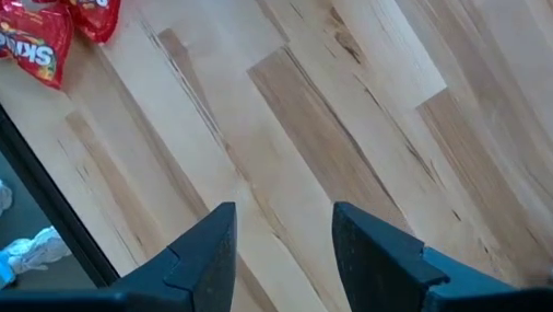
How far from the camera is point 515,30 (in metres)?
0.299

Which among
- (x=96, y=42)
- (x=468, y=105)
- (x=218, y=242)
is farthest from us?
(x=468, y=105)

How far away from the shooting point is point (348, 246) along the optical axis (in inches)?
3.66

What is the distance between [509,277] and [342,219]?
294mm

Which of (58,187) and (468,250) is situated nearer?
(58,187)

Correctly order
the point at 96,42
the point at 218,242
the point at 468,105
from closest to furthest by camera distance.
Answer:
the point at 218,242
the point at 96,42
the point at 468,105

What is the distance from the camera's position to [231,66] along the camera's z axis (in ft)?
0.939

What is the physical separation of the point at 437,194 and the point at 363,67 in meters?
0.123

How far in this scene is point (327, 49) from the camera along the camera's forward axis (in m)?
0.290

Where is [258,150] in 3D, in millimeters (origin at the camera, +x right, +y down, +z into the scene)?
(-15, -5, 292)

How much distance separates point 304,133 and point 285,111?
0.024m

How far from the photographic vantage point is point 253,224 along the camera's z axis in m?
0.296

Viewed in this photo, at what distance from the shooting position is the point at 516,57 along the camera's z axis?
300 mm

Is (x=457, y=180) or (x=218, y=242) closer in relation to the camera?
(x=218, y=242)

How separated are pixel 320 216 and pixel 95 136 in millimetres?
198

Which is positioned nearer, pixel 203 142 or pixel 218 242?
pixel 218 242

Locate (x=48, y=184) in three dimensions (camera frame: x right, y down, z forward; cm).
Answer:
(-19.0, 2.4, 28.2)

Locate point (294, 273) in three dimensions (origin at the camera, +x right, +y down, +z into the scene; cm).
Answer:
(1.5, 9.9, 30.0)

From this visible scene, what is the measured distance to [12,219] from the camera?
1.071 metres

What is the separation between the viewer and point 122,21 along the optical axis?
279 millimetres

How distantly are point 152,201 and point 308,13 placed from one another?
0.201 m

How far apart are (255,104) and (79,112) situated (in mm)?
145

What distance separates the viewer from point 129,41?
280 millimetres
